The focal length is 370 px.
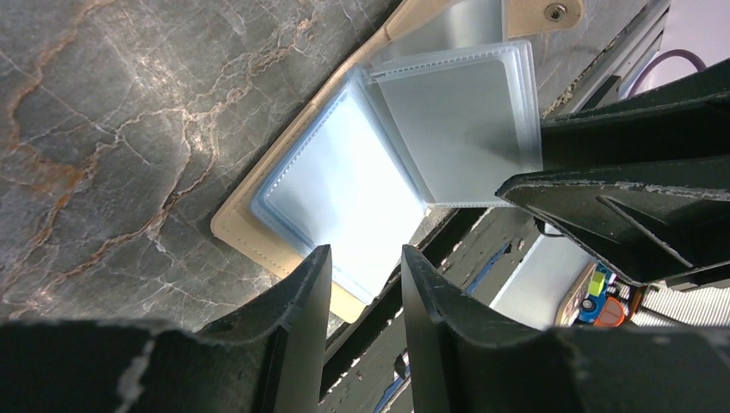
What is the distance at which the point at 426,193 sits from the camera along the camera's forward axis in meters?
0.19

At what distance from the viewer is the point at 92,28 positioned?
9.0 cm

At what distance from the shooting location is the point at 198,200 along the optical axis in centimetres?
12.3

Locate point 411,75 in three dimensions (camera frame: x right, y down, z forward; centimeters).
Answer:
(1.5, -5.2, 14.5)

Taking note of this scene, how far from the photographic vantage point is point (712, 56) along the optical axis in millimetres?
512

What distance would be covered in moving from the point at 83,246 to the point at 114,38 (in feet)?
0.19

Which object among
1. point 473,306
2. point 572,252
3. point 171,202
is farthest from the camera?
point 572,252

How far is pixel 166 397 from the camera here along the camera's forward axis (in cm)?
3.4

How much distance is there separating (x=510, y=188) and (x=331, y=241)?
7.7 centimetres

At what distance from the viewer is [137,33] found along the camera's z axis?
9.6 cm

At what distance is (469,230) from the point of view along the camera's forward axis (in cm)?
27.8

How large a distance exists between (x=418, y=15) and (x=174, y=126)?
0.10 meters

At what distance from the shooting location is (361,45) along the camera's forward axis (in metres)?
0.15

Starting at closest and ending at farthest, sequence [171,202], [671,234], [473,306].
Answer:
[473,306], [171,202], [671,234]

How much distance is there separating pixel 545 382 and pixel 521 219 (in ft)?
1.08

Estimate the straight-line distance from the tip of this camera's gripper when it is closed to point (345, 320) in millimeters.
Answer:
60

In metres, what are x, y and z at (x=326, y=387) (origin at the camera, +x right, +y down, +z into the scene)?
(-0.026, 0.103, 0.214)

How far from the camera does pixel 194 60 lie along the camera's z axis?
108mm

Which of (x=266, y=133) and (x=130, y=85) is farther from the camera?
(x=266, y=133)

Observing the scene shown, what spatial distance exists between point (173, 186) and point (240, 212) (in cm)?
2.5

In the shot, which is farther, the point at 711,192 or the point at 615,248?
the point at 615,248

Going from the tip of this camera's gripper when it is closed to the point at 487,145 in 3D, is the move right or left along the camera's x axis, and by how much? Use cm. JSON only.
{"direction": "right", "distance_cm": 5.2}

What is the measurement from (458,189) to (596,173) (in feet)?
0.21

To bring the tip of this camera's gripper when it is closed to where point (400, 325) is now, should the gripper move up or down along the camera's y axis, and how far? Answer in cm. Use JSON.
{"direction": "down", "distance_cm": 6.0}

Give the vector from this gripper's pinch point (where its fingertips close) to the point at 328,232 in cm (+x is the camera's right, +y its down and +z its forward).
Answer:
(-1.6, -0.8, 0.8)

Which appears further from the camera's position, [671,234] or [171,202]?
[671,234]

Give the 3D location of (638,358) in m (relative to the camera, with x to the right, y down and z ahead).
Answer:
(0.023, 0.013, 0.032)
